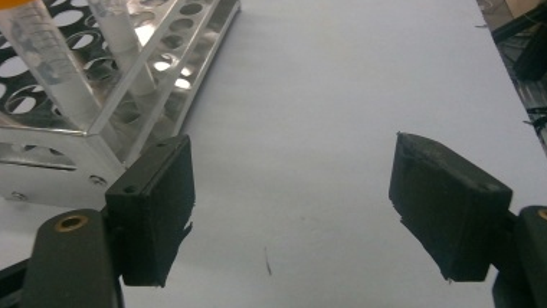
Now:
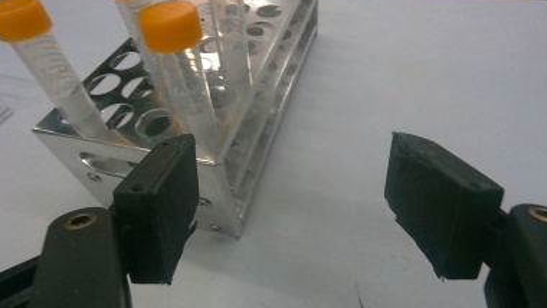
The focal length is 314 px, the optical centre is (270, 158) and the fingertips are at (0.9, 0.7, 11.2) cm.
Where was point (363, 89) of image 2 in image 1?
[283, 61]
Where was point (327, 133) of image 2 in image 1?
[245, 106]
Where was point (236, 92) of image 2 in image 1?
[122, 63]
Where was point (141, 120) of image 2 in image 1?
[13, 97]
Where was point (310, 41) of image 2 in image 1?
[230, 17]
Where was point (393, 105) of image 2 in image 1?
[312, 74]
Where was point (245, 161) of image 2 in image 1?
[142, 135]
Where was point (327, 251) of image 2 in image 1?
[238, 219]
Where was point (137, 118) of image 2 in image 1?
[8, 96]
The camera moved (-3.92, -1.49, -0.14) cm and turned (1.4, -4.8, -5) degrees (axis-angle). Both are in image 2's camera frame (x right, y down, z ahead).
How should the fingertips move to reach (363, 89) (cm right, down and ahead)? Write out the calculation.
Match in image 1: (283, 61)
Lens distortion: small
With the camera's turn undone = (283, 61) rotated by (-1.4, 4.8, 5) degrees = (317, 71)
Shift in x = 317 - 363 = -46 px
Pixels from centre = 317 - 270 = 47 px
Depth = (focal length * move right - pixels from centre * move ahead) / shift = (314 * (-3.92) - 47 * (-0.14)) / (-46) = (-1230.88 - (-6.58)) / (-46) = -1224.3 / (-46) = 26.6 cm
Right of the camera = (x - centre x) * depth / focal length = (363 - 270) * 26.6 / 314 = 7.9 cm
Down from the camera = (y - centre y) * depth / focal length = (89 - 158) * 26.6 / 314 = -5.8 cm
Offset = (right, down, depth) - fingertips = (7.9, -5.8, 26.6) - (0.9, 0.7, 11.2) = (7.0, -6.5, 15.4) cm
Between the fingers? no
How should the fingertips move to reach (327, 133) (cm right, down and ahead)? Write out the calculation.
Match in image 1: (245, 106)
Lens distortion: small
With the camera's turn undone = (245, 106) rotated by (-1.4, 4.8, 5) degrees = (276, 113)
Shift in x = 276 - 327 = -51 px
Pixels from centre = 276 - 270 = 6 px
Depth = (focal length * move right - pixels from centre * move ahead) / shift = (314 * (-3.92) - 6 * (-0.14)) / (-51) = (-1230.88 - (-0.84)) / (-51) = -1230.04 / (-51) = 24.1 cm
Right of the camera = (x - centre x) * depth / focal length = (327 - 270) * 24.1 / 314 = 4.4 cm
Down from the camera = (y - centre y) * depth / focal length = (133 - 158) * 24.1 / 314 = -1.9 cm
Offset = (right, down, depth) - fingertips = (4.4, -1.9, 24.1) - (0.9, 0.7, 11.2) = (3.5, -2.6, 12.9) cm
Between the fingers? no
